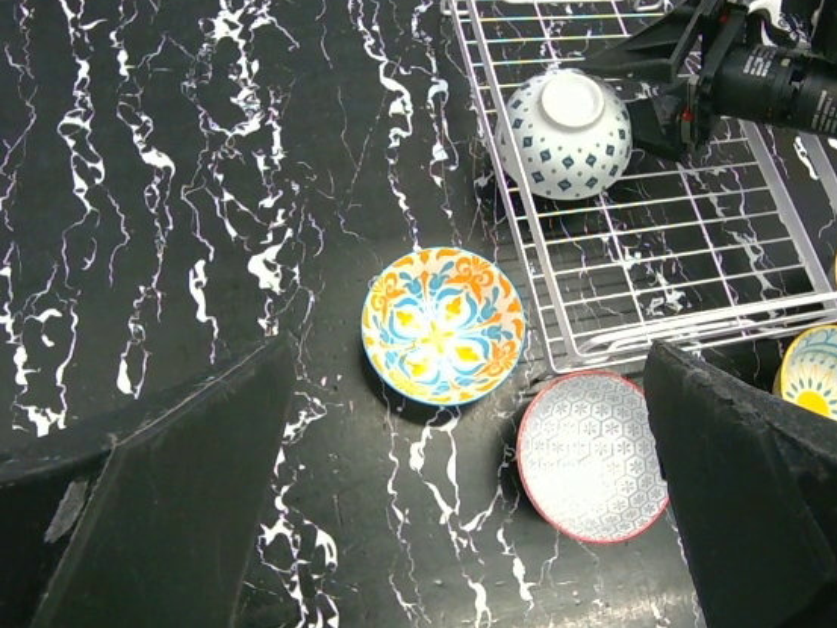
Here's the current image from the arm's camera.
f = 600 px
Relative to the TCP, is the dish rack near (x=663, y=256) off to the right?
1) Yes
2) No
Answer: 1) Yes
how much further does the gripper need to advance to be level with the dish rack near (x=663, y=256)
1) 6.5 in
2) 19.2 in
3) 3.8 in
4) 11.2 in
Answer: 4) 11.2 in
